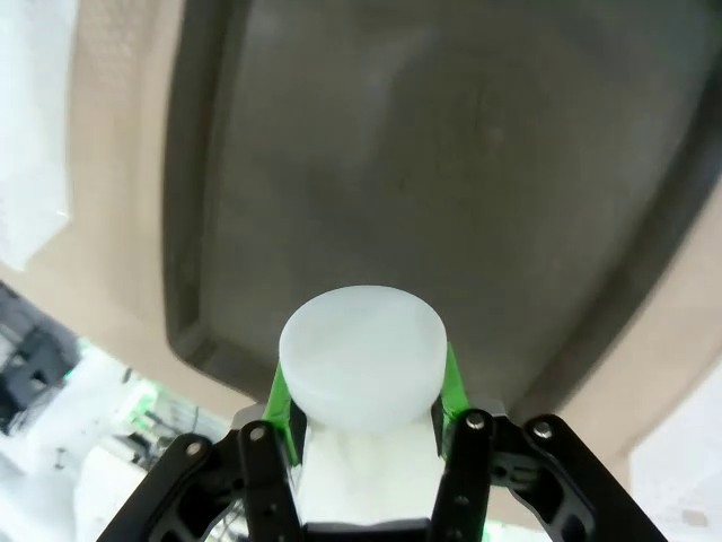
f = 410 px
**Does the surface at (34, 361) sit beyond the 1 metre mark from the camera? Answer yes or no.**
Yes.

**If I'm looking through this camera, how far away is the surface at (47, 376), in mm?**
Roughly 2023 millimetres.

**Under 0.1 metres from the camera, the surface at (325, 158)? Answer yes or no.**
No.

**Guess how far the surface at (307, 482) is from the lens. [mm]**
Roughly 118 millimetres.

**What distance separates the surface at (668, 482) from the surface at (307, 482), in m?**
Roughly 0.297 metres.

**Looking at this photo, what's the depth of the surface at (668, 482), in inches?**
Roughly 9.0 inches.

